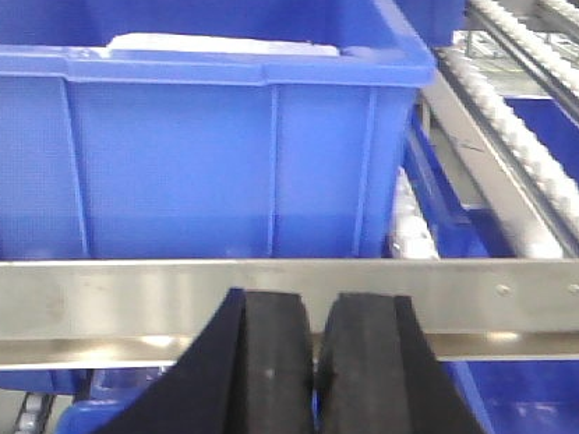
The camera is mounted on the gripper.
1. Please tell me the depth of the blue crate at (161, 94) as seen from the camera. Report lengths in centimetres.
45 centimetres
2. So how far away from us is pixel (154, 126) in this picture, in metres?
0.46 metres
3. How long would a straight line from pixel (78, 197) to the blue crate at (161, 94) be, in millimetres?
99 millimetres
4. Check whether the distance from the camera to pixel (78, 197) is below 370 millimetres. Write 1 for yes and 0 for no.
0
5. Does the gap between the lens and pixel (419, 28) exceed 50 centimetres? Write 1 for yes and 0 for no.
1
